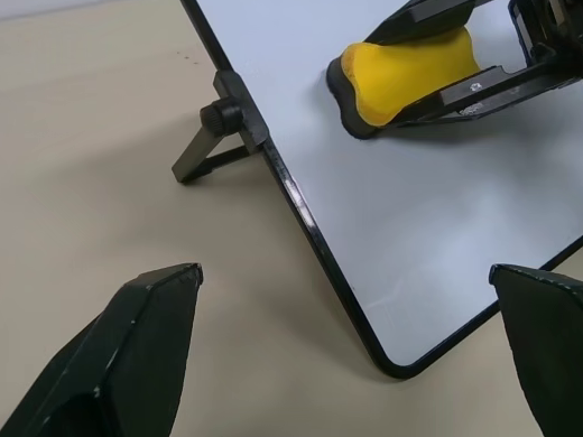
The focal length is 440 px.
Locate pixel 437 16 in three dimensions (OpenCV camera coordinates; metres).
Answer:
(0.056, -0.078, 0.171)

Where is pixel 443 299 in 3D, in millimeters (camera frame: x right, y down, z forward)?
(64, 34, 183)

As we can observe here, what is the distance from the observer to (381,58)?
177 millimetres

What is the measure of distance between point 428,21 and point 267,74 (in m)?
0.066

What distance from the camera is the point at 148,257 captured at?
229 mm

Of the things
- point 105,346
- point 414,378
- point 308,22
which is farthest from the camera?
point 308,22

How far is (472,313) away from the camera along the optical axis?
0.186 m

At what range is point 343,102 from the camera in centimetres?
18.7

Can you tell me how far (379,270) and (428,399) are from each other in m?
0.054

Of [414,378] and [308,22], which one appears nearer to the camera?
[414,378]

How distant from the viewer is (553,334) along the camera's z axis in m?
0.078

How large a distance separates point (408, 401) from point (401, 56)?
137mm

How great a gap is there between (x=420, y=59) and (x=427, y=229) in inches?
2.77

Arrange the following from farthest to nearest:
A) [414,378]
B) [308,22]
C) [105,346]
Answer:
[308,22], [414,378], [105,346]

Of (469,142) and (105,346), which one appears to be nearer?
(105,346)

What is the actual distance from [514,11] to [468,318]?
0.136 metres

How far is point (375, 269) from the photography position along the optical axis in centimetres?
17.7

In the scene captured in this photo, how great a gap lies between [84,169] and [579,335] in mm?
286

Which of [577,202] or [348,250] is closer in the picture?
[348,250]

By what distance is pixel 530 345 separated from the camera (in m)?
0.086

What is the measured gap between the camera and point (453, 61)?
18.7cm

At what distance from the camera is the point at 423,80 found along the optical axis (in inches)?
7.15

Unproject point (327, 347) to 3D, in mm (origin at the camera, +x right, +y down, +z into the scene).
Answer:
(15, 55, 185)
